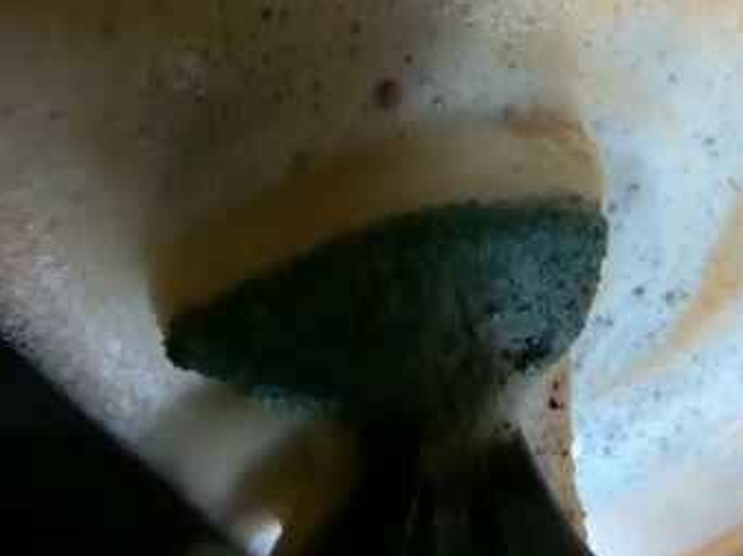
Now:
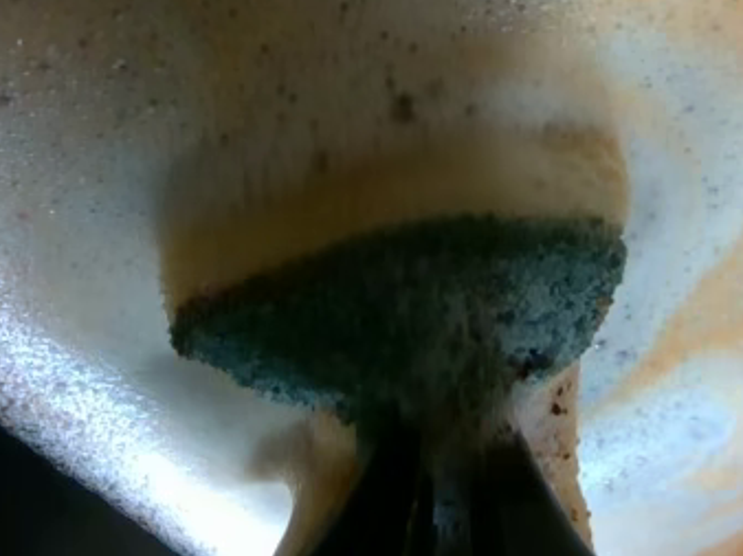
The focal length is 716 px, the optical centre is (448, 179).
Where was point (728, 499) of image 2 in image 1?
out of view
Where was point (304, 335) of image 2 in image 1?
moved
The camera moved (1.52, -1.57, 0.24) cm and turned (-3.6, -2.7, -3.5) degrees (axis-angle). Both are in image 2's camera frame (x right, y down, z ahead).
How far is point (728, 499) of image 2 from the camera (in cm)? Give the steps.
Same point in image 1: out of view, so can't triangulate
Depth ≈ 16.7 cm
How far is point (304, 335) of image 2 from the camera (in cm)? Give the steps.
Same point in image 1: it moved, so can't triangulate
Depth ≈ 8.6 cm
